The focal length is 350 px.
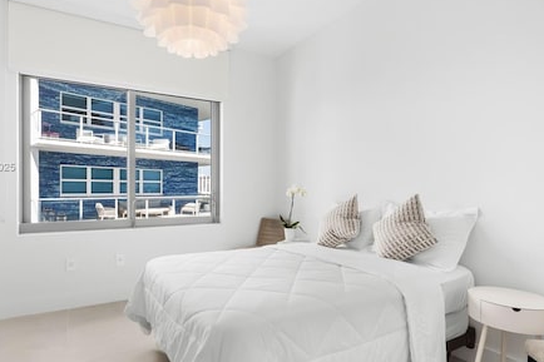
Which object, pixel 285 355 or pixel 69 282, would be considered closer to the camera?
pixel 285 355

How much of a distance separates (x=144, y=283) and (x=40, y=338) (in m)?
1.03

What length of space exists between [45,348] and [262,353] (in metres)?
1.90

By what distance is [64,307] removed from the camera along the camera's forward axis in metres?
3.12

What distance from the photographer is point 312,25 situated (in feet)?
11.8

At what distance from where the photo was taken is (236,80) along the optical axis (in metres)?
4.11

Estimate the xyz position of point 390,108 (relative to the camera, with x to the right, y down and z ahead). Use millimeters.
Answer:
(982, -612, 2922)

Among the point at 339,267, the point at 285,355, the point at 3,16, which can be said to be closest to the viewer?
the point at 285,355

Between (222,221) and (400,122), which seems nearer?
(400,122)

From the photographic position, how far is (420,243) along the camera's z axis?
7.54 feet

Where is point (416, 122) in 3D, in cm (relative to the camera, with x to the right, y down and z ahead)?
(111, -46, 272)

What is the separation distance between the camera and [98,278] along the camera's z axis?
329 centimetres

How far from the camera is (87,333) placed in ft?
8.62

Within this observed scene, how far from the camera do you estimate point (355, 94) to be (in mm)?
3258

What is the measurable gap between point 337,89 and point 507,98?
156 centimetres

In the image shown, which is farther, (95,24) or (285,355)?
(95,24)

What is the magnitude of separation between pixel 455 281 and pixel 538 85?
1.23 m

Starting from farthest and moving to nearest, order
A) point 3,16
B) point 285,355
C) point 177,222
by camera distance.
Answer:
point 177,222 → point 3,16 → point 285,355

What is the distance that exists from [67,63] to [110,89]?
0.50m

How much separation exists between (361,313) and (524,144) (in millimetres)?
1424

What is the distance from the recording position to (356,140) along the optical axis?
325 centimetres

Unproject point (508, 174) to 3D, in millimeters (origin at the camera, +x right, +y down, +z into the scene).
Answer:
(1433, -43, 2185)

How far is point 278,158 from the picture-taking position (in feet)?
14.3
